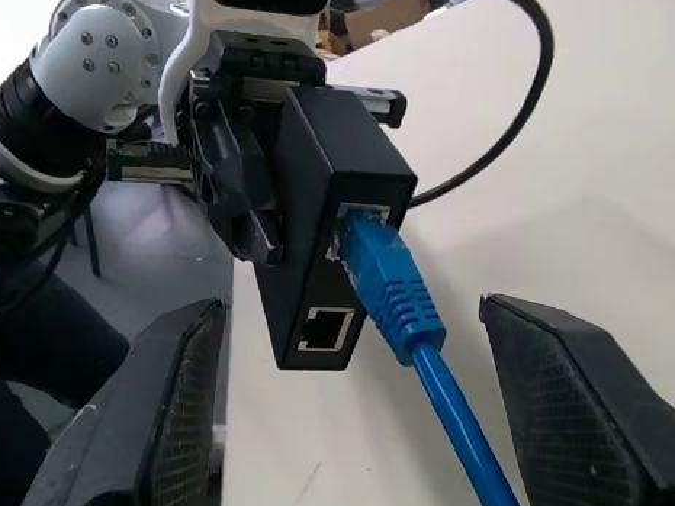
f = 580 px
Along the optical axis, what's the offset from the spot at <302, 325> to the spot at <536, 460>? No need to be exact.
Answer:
Depth difference is -57 millimeters.
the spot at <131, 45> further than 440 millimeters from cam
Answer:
No.
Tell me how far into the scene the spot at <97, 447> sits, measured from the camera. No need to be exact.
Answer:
Estimated at 61 millimeters.
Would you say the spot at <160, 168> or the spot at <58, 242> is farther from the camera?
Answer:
The spot at <58, 242> is the more distant one.
